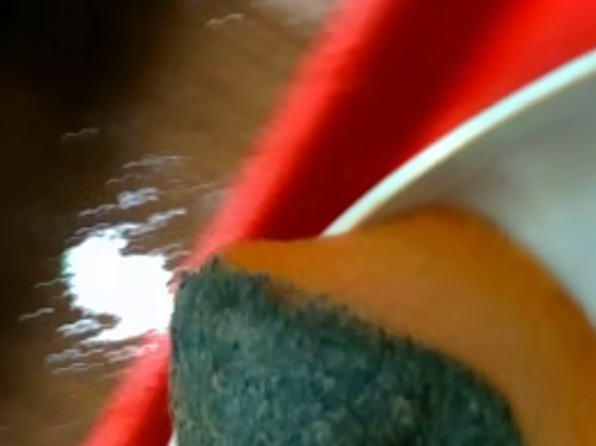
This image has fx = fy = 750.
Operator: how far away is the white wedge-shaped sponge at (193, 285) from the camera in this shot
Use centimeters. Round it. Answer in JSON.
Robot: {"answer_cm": null}
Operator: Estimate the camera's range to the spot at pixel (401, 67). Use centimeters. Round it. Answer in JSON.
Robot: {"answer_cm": 8}
